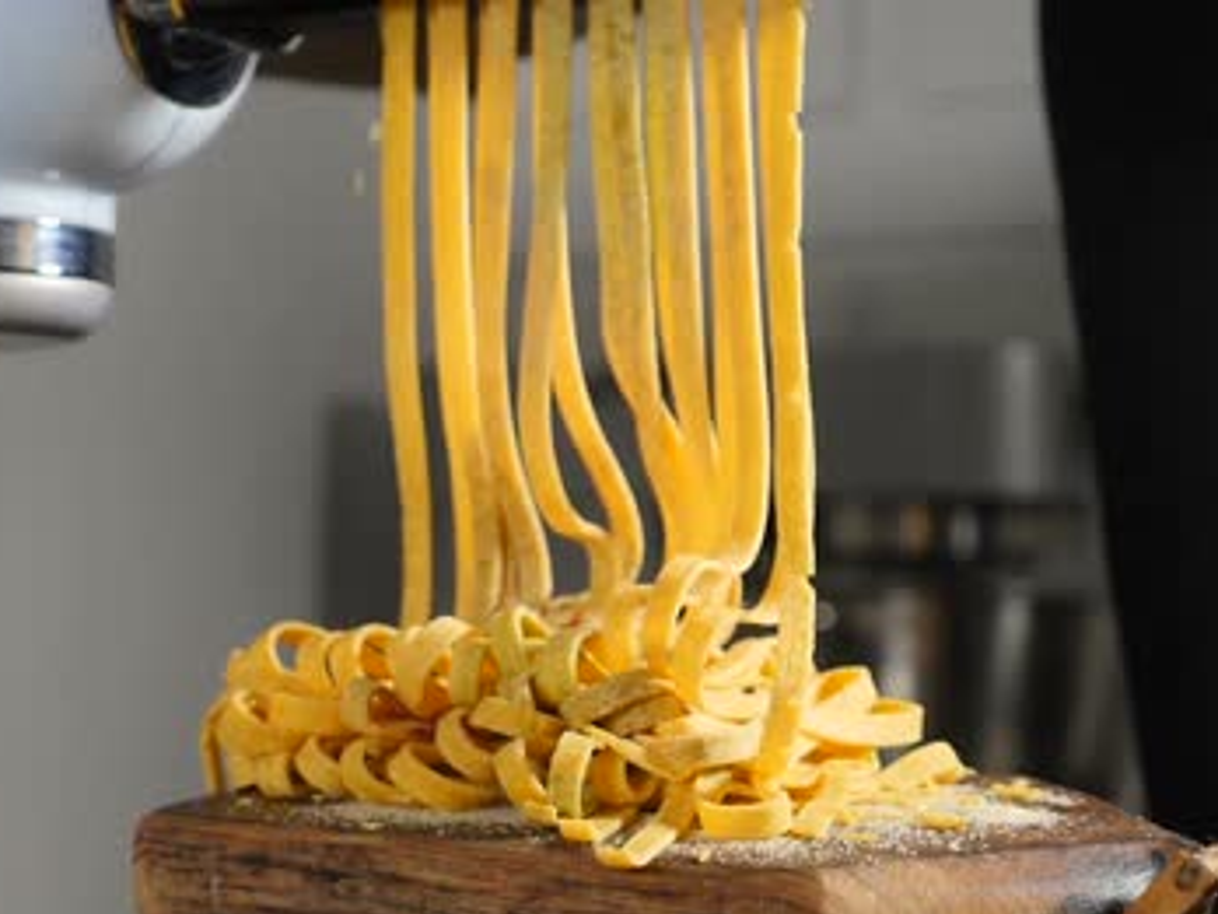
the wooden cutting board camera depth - 97 centimeters
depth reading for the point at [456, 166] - 108 centimeters
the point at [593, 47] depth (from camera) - 105 centimeters
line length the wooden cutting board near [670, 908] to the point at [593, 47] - 21 centimeters
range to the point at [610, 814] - 101 centimeters
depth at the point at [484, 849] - 99 centimeters
